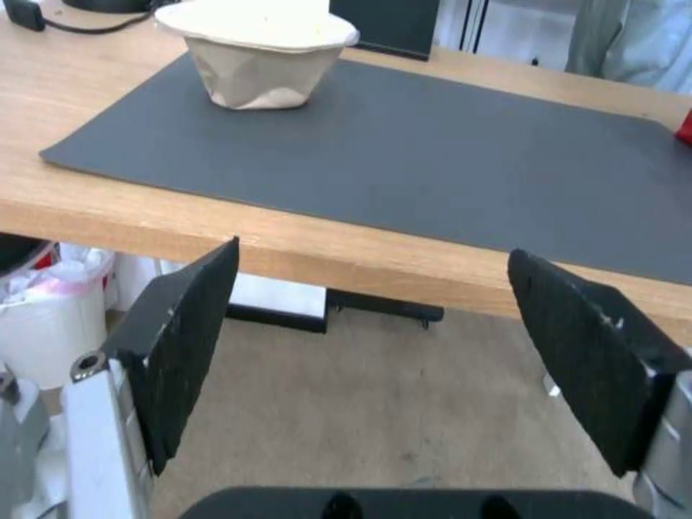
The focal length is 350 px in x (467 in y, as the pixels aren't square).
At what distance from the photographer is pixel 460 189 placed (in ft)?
1.086

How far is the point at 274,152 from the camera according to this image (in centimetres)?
32.9

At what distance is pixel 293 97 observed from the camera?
38.5 cm

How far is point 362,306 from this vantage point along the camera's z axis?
1322 mm

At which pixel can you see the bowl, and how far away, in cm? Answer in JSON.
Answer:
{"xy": [260, 58], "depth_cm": 33.5}

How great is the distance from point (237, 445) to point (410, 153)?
2.659 ft

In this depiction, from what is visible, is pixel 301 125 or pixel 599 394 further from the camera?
pixel 301 125

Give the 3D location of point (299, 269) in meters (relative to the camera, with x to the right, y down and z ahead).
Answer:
(-0.033, 0.004, 0.250)

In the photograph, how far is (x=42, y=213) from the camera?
0.240 metres

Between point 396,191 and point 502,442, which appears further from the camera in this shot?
point 502,442

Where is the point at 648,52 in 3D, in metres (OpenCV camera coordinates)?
(0.878, -0.460, 1.012)

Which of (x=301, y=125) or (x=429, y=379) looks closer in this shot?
(x=301, y=125)

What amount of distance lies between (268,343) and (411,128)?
2.928ft

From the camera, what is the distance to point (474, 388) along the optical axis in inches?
45.14

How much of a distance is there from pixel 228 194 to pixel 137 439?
215 mm

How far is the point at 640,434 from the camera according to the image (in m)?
0.080

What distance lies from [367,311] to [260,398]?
476mm

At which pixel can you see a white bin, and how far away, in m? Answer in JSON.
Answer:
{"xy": [51, 324], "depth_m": 0.826}

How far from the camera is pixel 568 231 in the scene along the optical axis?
30.9cm
